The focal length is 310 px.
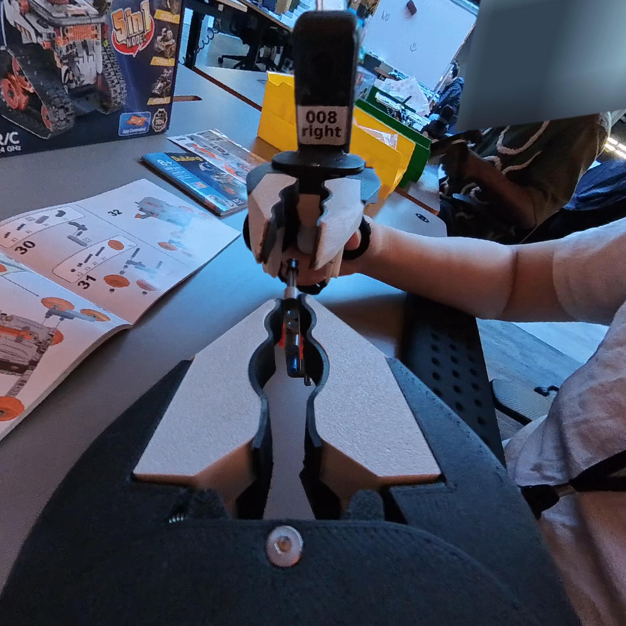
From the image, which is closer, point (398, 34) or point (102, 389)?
point (102, 389)

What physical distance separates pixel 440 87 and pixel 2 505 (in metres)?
4.491

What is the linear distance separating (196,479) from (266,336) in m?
0.052

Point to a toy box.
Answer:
(42, 56)

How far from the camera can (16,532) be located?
121 mm

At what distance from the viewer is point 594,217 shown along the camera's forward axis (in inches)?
42.57

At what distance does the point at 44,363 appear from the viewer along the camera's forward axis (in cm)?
16.1

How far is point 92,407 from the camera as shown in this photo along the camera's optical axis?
0.167 m

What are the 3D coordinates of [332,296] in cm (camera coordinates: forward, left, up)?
(35.3, -2.1, 1.6)

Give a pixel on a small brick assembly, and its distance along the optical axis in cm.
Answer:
(292,338), 12.9 cm

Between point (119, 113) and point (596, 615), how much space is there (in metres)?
0.619

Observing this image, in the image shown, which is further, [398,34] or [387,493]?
[398,34]

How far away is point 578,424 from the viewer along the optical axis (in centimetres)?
27.3

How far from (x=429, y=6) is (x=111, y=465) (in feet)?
14.038

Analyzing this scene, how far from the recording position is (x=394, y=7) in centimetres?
317.7

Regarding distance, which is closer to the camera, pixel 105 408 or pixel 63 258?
pixel 105 408

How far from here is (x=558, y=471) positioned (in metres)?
0.272

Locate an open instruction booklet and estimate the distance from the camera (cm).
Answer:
(62, 278), 21.3 cm

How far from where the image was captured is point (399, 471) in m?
0.064

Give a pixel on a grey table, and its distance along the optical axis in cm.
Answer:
[203,298], 26.5 cm

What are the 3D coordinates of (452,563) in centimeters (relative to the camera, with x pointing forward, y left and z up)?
(4.7, -2.1, -3.9)
